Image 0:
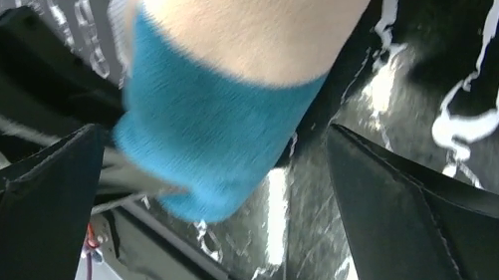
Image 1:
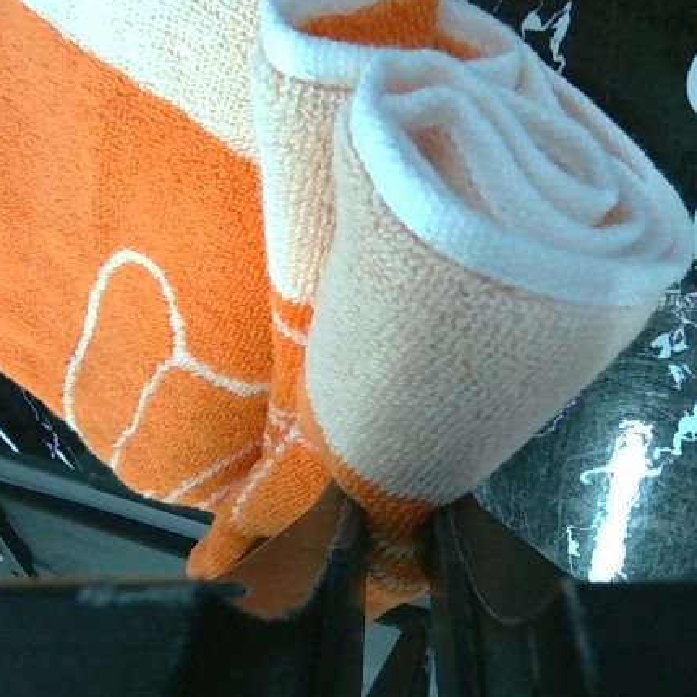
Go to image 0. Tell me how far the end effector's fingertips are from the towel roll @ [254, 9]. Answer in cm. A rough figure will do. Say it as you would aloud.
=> Five centimetres.
